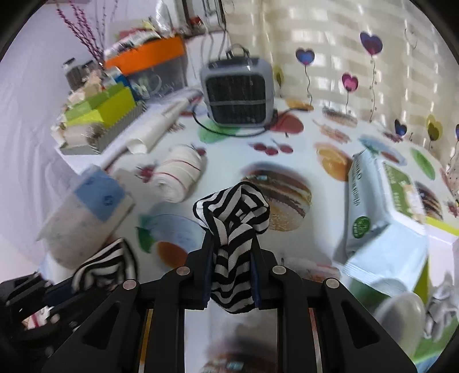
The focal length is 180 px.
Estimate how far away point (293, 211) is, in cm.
19.2
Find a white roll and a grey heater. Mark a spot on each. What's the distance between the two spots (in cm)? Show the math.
White roll: pixel (172, 179), depth ≈ 18.6 cm
Grey heater: pixel (238, 86), depth ≈ 23.6 cm
Gap across the image ≈ 16.7 cm
Depth gap = 23.6 − 18.6 = 5.0 cm
Total distance = √(gap across the image² + depth gap²) = √(16.7² + 5.0²) = 17.4 cm
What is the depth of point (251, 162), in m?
0.251
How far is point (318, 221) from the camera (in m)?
0.179
